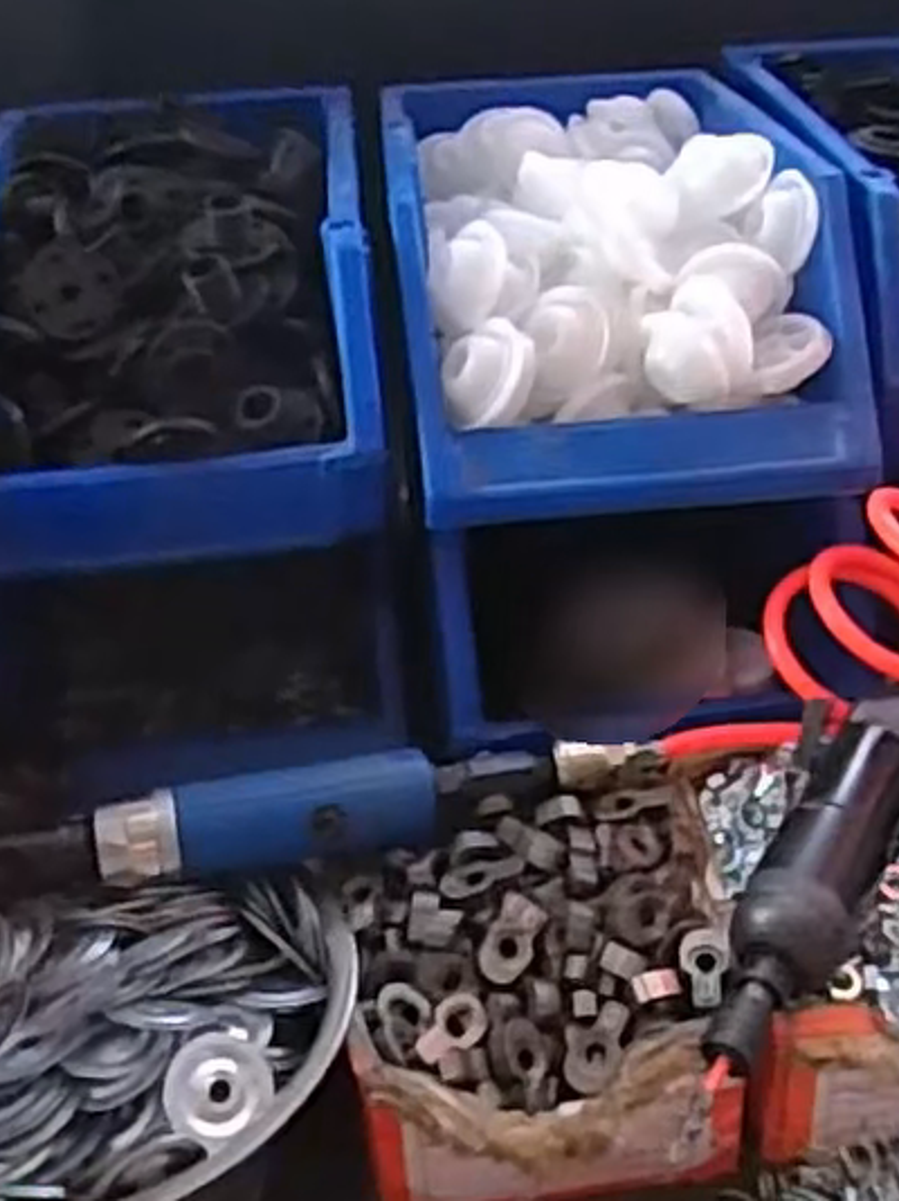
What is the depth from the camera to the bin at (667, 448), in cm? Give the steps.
Edges: (399, 298), (862, 298)
Actual size across the view ≈ 23.5 cm
Size in the image = 862 - 399 = 463 px
Focal length ≈ 1340 px
Depth = focal length × actual size / size in the image = 1340 × 23.5 / 463 = 68.0 cm
